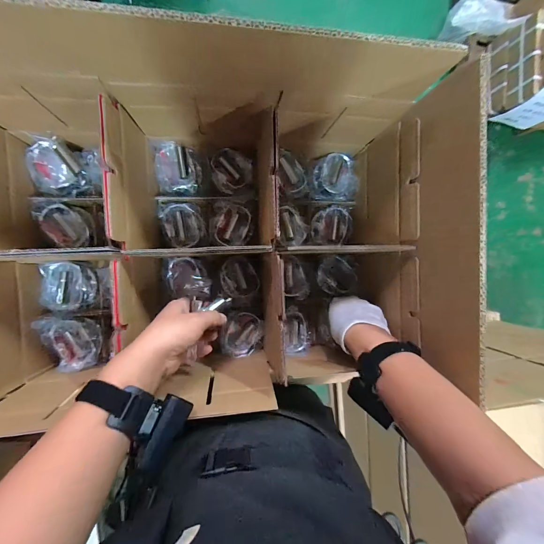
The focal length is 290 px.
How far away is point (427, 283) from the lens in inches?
13.95

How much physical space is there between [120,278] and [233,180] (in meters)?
0.242

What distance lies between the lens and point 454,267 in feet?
1.030

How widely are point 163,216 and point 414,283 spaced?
15.16 inches

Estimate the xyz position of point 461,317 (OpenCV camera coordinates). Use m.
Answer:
(0.204, 0.049, 0.306)

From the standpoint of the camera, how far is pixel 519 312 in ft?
4.586

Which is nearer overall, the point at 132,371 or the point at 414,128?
the point at 132,371

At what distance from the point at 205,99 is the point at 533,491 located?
0.457 metres

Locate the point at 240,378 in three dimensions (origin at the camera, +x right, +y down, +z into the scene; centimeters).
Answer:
(-4.5, 15.2, 40.9)

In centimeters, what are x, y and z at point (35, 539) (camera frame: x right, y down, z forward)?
(-16.3, 18.5, 19.7)

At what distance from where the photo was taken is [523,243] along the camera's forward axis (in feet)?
4.532

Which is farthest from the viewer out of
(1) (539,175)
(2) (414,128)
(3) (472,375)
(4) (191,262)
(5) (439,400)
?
(1) (539,175)

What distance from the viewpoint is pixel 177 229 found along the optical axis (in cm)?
46.7

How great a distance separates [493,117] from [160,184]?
56.81 inches

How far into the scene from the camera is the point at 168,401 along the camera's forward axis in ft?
0.985

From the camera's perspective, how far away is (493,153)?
1.447m

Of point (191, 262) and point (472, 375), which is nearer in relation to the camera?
point (472, 375)

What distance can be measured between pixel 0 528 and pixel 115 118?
37.2 cm

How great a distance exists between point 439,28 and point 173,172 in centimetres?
156.7

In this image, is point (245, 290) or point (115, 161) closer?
point (115, 161)

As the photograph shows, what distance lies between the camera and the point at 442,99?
1.058ft

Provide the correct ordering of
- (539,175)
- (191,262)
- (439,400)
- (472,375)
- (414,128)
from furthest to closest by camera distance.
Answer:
(539,175)
(191,262)
(414,128)
(472,375)
(439,400)

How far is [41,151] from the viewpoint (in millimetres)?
424
